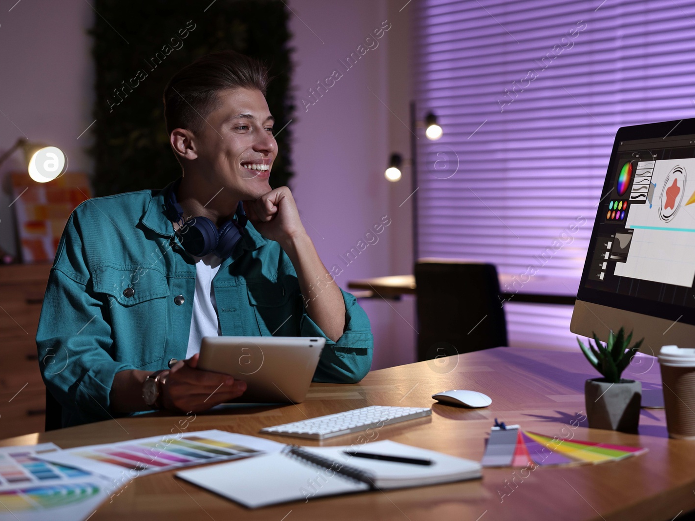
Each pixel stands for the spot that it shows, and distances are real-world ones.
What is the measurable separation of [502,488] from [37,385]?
2.95m

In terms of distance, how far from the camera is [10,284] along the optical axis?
3252 millimetres

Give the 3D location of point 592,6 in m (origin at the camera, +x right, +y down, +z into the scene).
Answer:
(1.45, -1.50, 4.12)

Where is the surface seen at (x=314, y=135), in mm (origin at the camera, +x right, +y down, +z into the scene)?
(-227, -870, 4816)

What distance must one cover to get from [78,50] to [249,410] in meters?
3.18

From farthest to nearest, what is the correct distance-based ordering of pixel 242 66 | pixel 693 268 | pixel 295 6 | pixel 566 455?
pixel 295 6
pixel 242 66
pixel 693 268
pixel 566 455

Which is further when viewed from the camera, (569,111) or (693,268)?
(569,111)

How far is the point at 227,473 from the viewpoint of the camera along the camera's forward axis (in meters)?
0.92

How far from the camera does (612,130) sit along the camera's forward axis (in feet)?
13.3

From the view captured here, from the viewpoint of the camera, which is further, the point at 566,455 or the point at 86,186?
the point at 86,186

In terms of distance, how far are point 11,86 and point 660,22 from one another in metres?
3.51

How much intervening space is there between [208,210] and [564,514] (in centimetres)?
126

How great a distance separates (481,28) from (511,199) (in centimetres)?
118

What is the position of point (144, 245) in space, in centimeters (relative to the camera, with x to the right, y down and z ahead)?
(-48, -4, 163)

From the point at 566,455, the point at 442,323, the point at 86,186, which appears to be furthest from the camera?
the point at 86,186

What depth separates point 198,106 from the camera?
1.82m

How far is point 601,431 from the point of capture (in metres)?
1.11

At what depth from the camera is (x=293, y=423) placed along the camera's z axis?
1.18 meters

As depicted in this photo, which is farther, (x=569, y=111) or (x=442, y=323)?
(x=569, y=111)

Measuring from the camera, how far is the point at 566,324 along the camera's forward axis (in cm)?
427

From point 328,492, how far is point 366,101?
4558mm

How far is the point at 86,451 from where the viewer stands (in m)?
1.02

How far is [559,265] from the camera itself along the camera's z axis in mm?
4243
